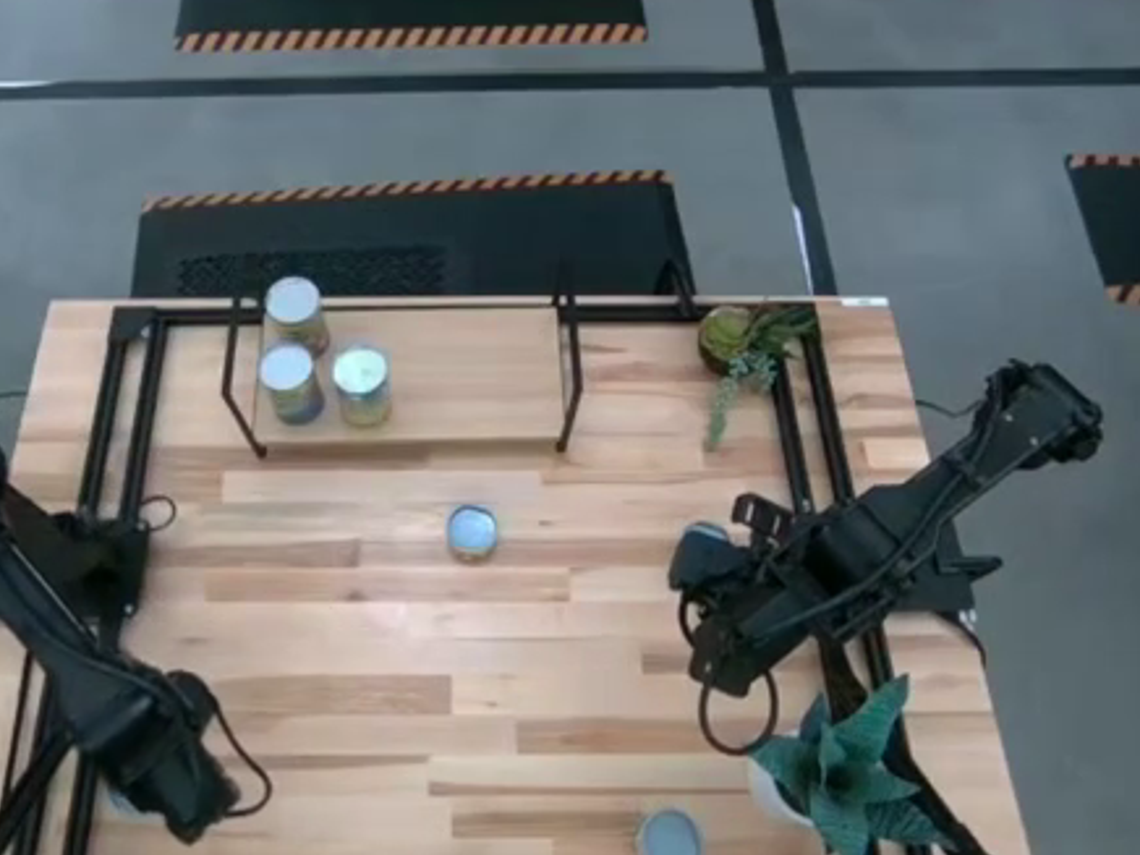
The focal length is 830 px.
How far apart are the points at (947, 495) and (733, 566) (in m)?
0.177
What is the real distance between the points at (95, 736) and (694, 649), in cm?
50.0
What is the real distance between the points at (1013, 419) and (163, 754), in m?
0.721
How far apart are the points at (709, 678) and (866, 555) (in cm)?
19.6
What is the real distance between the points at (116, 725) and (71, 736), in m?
0.037
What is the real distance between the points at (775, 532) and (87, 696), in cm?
60.3
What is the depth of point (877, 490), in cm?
60.2
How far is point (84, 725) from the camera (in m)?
0.646
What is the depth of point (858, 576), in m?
0.584
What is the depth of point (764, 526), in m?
0.763
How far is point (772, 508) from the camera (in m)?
0.769
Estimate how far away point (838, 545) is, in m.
0.591
